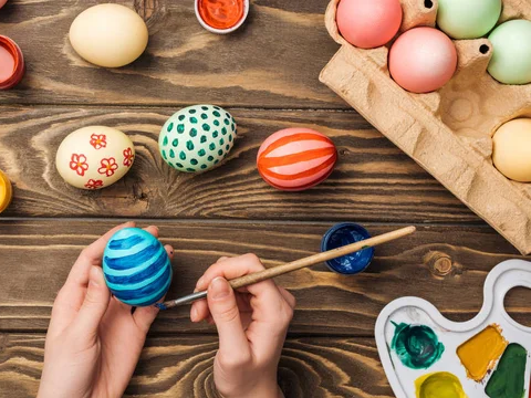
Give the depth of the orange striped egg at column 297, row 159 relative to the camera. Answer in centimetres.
65.6cm
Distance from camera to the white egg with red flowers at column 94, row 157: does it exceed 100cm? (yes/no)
no
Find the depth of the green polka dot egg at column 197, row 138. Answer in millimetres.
654mm
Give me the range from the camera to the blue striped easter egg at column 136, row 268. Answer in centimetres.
61.4cm
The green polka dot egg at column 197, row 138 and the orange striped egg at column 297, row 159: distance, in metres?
0.072m
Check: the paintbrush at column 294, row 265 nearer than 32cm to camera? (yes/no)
no
